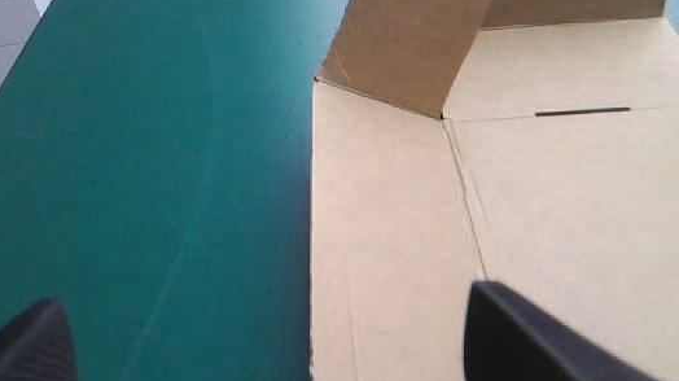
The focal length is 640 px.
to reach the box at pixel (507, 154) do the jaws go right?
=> Yes.
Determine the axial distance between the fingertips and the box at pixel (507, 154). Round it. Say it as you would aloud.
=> Twenty-nine centimetres.
